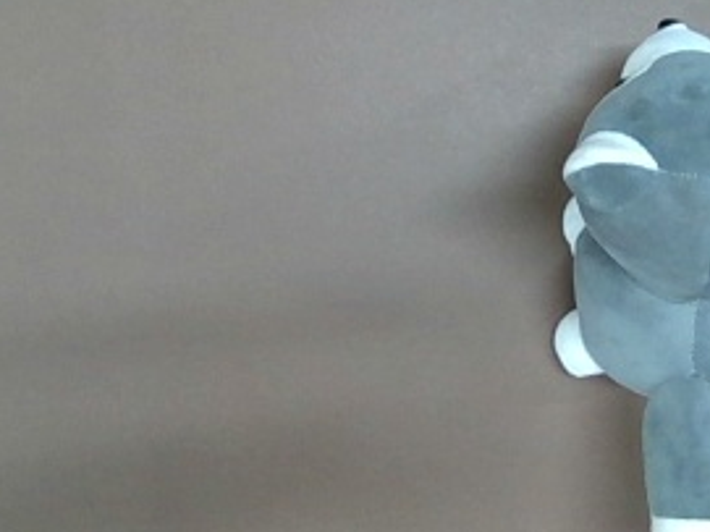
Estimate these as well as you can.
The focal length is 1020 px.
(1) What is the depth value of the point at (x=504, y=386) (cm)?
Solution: 60.4 cm.
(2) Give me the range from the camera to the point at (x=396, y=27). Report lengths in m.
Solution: 0.585 m.
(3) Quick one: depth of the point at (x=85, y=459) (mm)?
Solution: 624 mm.
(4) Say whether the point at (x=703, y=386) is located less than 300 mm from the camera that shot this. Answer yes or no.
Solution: No.
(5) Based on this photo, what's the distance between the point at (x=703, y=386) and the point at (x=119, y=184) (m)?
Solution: 0.349 m.
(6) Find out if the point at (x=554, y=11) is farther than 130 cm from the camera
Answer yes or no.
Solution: No.
